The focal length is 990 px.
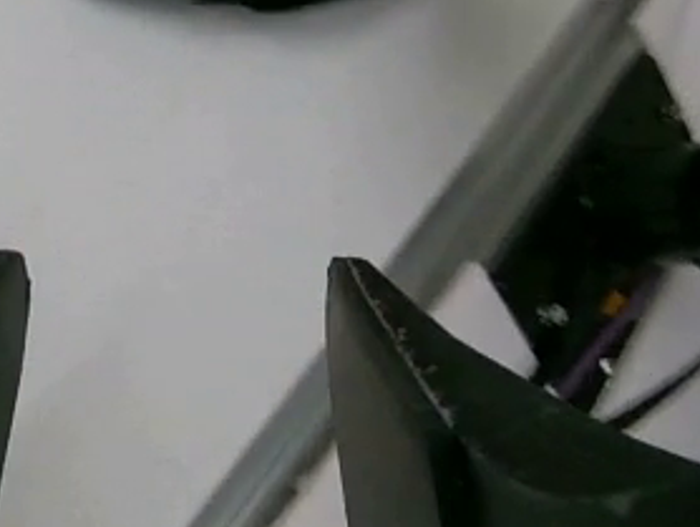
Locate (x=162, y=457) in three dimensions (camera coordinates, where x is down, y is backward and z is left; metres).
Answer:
(0.073, -0.373, 0.071)

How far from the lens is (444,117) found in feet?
1.58

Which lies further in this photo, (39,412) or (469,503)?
(39,412)

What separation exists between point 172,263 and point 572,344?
0.25 meters

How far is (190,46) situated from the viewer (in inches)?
14.73

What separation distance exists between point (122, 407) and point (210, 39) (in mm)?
145

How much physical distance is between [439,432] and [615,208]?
46.6cm

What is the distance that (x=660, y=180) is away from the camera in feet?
1.66

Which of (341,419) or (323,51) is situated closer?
(341,419)

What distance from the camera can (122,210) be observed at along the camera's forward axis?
0.35 metres

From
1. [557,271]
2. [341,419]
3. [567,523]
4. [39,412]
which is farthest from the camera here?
[557,271]

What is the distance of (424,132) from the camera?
471 mm

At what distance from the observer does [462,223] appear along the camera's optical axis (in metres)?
0.49

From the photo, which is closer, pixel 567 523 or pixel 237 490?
pixel 567 523

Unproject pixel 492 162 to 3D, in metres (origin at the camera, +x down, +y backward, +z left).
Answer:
(-0.051, -0.509, -0.070)

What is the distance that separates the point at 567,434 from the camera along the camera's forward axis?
0.09 meters

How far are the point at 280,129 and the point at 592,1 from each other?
25.2 centimetres

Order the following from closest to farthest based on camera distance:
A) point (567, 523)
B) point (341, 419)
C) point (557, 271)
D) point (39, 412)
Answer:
point (567, 523) < point (341, 419) < point (39, 412) < point (557, 271)

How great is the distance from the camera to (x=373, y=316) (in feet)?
0.38

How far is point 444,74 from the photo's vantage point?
1.578 feet

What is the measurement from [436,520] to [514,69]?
18.31 inches

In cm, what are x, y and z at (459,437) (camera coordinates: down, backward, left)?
(1.4, -8.2, -0.8)

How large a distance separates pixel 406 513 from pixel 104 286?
27.7 centimetres
